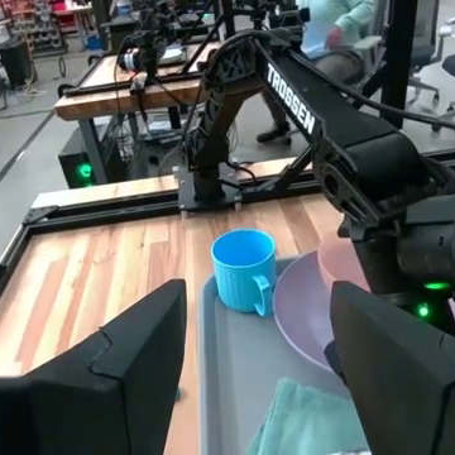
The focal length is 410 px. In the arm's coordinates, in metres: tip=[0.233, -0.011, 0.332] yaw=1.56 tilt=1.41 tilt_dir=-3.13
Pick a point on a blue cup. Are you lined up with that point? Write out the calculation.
Blue cup: at (244, 268)
Where the gripper would land if lowered straight down: below the image
Offset right in the image: about -0.020 m
Offset up in the image: about 0.340 m
Image right, in the arm's axes = (cos(yaw), sin(yaw)) = (cos(1.56), sin(1.56)) = (0.011, 1.000)
Image up, in the arm's axes = (-sin(yaw), cos(yaw)) = (-1.000, 0.011)
Move = offset right * image right + offset up * image up = -0.020 * (0.011, 1.000) + 0.340 * (-1.000, 0.011) = (-0.340, -0.016) m
Target = tip + move = (0.233, -0.011) + (-0.340, -0.016) = (-0.107, -0.027) m
Length of the move = sqrt((-0.340)^2 + (-0.016)^2) = 0.340 m
Lined up (within 0.02 m)? 0.340 >= 0.02, so no
